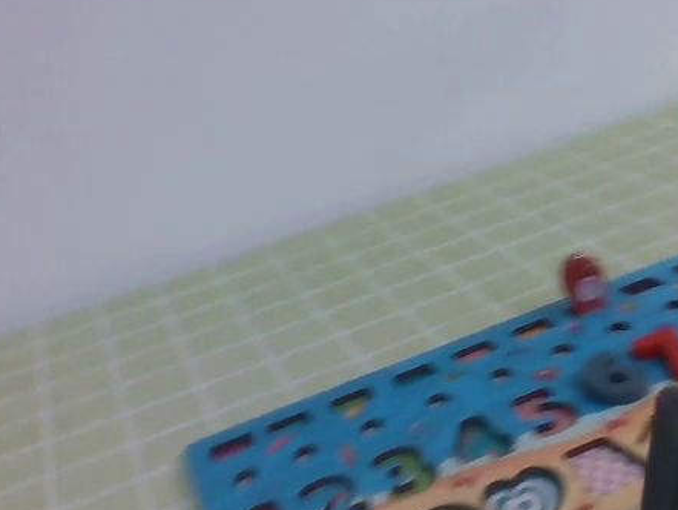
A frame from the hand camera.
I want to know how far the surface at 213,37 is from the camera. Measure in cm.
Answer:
Approx. 65.5 cm
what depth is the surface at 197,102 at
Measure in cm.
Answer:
Approx. 66.8 cm
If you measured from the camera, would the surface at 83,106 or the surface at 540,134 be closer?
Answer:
The surface at 83,106
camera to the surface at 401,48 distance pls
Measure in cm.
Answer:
Approx. 70.5 cm
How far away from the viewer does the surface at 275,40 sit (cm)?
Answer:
Approx. 67.0 cm
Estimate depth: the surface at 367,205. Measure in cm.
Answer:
Approx. 74.0 cm
